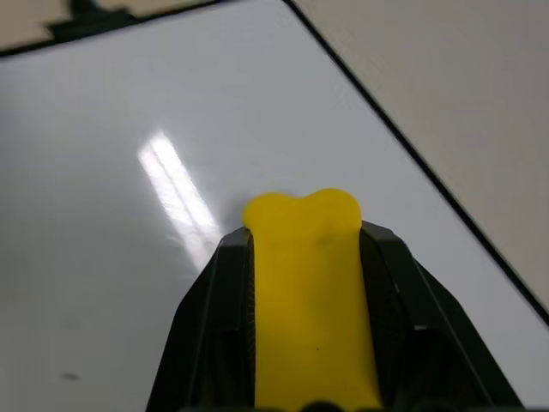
Q1. Estimate the camera's range to the eraser at (307, 284). No need to be exact. Reply in plain English.
A1. The range from the camera to the eraser at (307, 284) is 3 inches.

Q2. What's the range from the camera to the point at (335, 245)? No need to be exact. Reply in plain English.
A2. Seen from the camera, the point at (335, 245) lies at a depth of 3 inches.

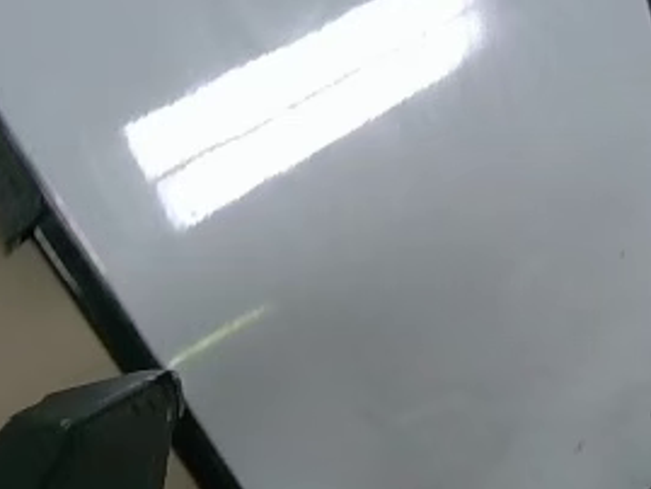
Q3. Estimate the camera's range to the point at (632, 245). No need to be exact. Reply in plain English.
A3. The range from the camera to the point at (632, 245) is 6 inches.

Q4. What's the range from the camera to the point at (325, 93)? No need to be exact. Reply in plain English.
A4. Seen from the camera, the point at (325, 93) lies at a depth of 6 inches.

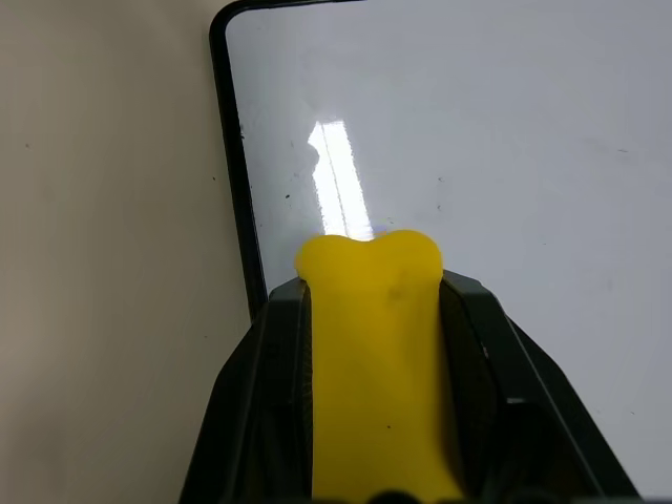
Q5. Estimate the camera's range to the eraser at (378, 357). No need to be exact. Reply in plain English.
A5. The range from the camera to the eraser at (378, 357) is 3 inches.

Q6. What's the range from the camera to the point at (419, 80)? No need to be exact. Reply in plain English.
A6. Seen from the camera, the point at (419, 80) lies at a depth of 5 inches.

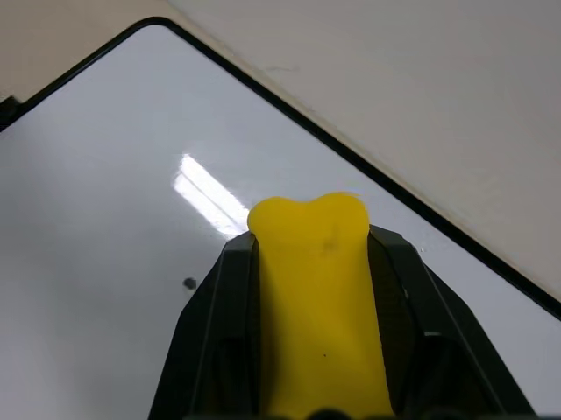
Q7. Estimate the camera's range to the eraser at (317, 290). No need to be exact. Reply in plain English.
A7. The range from the camera to the eraser at (317, 290) is 3 inches.

Q8. What's the range from the camera to the point at (451, 227)? No need to be exact. Reply in plain English.
A8. Seen from the camera, the point at (451, 227) lies at a depth of 5 inches.

